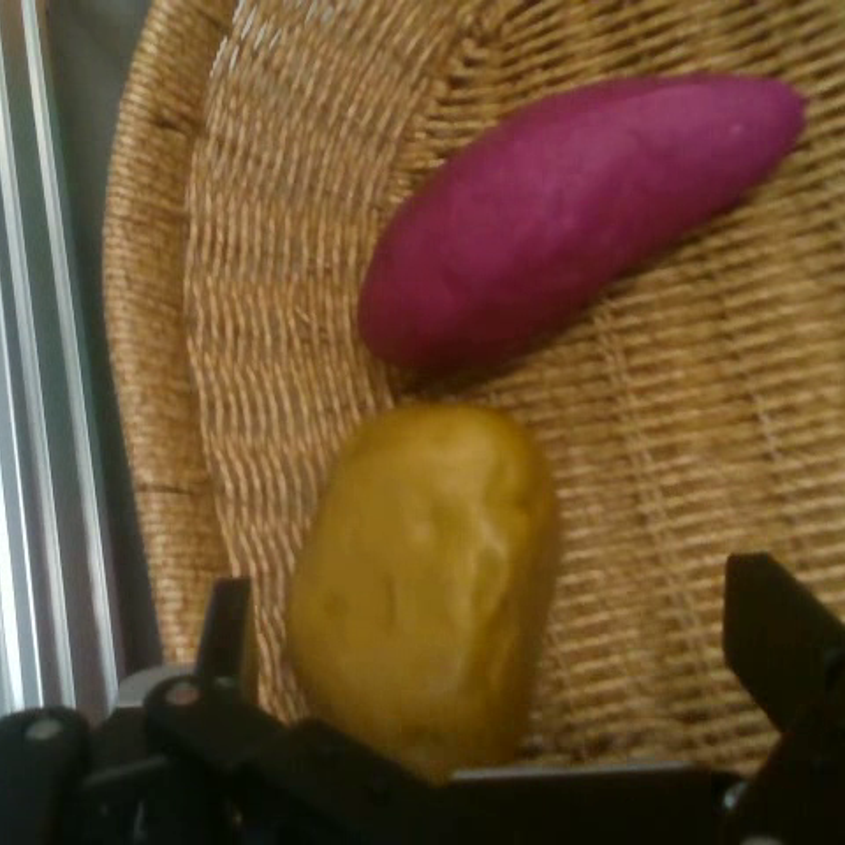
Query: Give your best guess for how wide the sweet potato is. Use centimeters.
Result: 4.6 centimeters.
